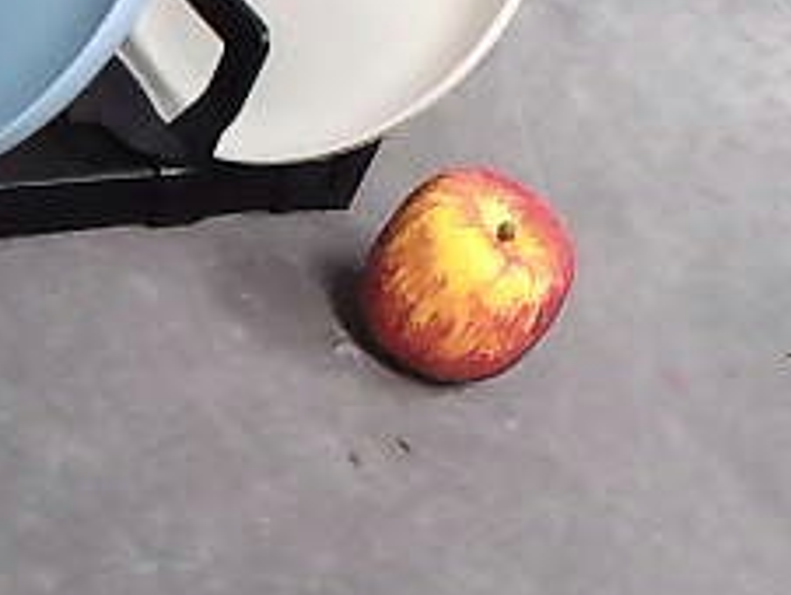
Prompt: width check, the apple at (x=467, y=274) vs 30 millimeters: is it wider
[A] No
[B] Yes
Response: [B]

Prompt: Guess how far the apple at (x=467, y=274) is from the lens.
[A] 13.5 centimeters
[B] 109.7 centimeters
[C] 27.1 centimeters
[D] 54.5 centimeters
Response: [D]

